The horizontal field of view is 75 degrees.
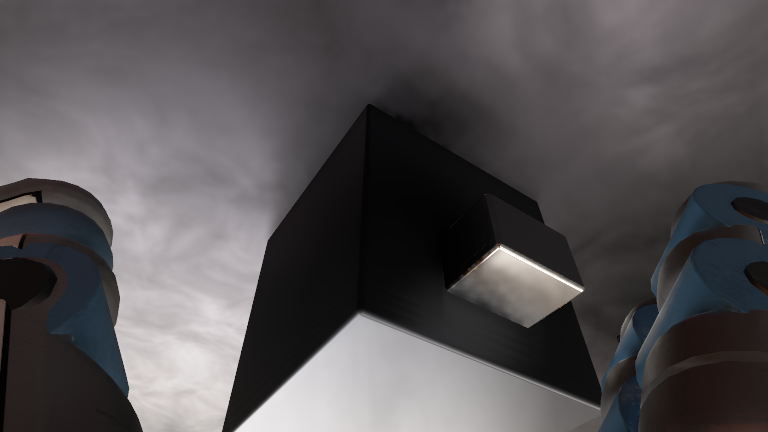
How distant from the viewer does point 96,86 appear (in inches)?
9.77

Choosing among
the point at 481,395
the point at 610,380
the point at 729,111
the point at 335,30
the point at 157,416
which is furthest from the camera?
the point at 157,416

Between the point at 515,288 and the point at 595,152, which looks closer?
the point at 515,288

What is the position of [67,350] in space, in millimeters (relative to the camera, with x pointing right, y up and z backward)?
(-42, -18, -67)

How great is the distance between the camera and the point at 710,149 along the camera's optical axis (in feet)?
0.898

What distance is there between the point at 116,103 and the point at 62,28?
4.0cm

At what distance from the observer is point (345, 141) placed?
258 millimetres

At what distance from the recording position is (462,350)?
17.5 centimetres

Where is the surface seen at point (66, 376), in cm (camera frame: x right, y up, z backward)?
(-4.0, -2.0, -6.3)

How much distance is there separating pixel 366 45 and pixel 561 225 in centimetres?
16.5

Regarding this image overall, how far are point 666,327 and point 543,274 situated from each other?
4.31 inches

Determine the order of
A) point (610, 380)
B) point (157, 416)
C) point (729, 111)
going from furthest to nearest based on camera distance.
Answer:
point (157, 416) → point (729, 111) → point (610, 380)

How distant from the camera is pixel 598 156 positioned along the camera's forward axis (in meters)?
0.277

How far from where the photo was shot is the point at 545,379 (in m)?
0.191

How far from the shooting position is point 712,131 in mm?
266

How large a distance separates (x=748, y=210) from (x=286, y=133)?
21.7 cm

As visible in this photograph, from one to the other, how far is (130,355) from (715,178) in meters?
0.437

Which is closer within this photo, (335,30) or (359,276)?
(359,276)

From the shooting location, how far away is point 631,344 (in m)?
0.107

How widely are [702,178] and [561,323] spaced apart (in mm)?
139

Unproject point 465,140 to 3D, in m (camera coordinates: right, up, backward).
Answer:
(0.044, 0.040, -0.270)

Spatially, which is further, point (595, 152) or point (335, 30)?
point (595, 152)

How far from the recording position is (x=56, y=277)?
76 millimetres
